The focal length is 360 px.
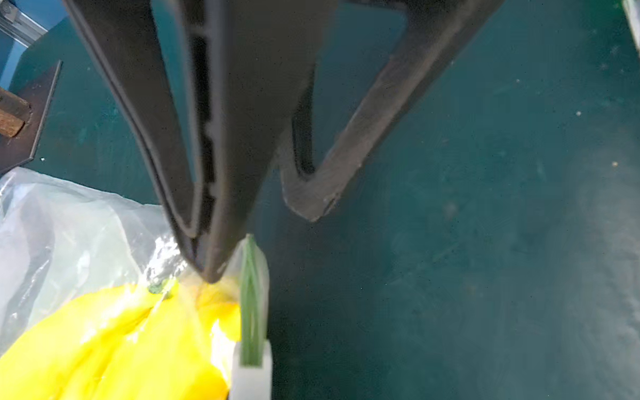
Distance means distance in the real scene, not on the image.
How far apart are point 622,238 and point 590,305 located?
2.3 cm

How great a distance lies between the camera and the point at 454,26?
73mm

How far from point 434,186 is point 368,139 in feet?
0.288

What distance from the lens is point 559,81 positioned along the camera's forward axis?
6.36 inches

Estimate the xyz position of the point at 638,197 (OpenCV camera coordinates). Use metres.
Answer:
(0.103, -0.002, 0.143)

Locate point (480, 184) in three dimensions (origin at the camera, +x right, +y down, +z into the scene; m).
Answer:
(0.063, -0.007, 0.162)

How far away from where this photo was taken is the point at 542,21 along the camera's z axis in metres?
0.170

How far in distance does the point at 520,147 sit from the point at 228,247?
0.420 feet

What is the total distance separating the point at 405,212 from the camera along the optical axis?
0.171 m

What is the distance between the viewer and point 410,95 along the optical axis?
0.262ft

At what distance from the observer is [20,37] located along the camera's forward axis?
1.608 ft

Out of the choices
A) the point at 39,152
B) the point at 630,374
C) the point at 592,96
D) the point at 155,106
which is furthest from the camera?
the point at 39,152

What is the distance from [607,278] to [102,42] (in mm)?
165

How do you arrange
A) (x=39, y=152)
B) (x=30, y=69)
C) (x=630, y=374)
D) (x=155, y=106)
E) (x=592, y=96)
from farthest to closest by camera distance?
(x=30, y=69) → (x=39, y=152) → (x=592, y=96) → (x=630, y=374) → (x=155, y=106)

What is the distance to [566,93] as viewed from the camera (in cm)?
16.0

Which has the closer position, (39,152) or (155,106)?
(155,106)

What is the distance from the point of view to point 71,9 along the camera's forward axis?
0.202ft

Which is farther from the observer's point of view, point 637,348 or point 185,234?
point 637,348

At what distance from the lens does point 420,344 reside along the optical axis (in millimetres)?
155

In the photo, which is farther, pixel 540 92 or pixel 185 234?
pixel 540 92

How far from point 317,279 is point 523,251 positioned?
3.25 inches

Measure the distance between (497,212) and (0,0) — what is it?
2.205ft

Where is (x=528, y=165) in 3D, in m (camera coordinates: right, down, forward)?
(0.079, -0.013, 0.157)
